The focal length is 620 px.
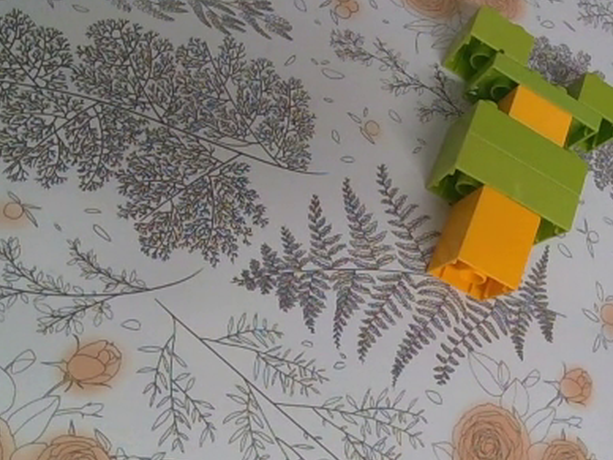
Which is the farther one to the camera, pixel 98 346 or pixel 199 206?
pixel 199 206

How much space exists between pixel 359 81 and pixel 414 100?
0.098 ft

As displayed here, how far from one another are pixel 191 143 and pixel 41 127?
59 mm

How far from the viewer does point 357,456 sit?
0.839ft

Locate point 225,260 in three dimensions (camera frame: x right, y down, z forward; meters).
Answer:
(-0.034, 0.013, 0.265)

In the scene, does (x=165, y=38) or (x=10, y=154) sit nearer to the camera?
(x=10, y=154)

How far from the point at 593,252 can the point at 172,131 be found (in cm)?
21.9

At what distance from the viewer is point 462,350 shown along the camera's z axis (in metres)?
0.280

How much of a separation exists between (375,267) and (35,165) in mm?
148

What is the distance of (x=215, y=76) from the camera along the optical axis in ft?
0.940

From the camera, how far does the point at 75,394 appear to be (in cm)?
23.7

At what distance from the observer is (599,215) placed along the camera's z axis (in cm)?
31.9

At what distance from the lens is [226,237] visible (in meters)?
0.268

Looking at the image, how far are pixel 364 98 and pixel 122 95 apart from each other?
11.0 centimetres

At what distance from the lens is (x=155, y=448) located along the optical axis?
23.9 centimetres

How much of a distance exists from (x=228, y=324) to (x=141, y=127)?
9.2 cm

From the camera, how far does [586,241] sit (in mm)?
313

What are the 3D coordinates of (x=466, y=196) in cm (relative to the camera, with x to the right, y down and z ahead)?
(7.4, -1.5, 27.8)

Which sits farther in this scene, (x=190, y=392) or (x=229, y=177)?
(x=229, y=177)

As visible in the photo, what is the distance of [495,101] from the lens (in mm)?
308

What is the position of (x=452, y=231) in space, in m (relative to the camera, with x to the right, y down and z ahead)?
(0.067, 0.001, 0.278)
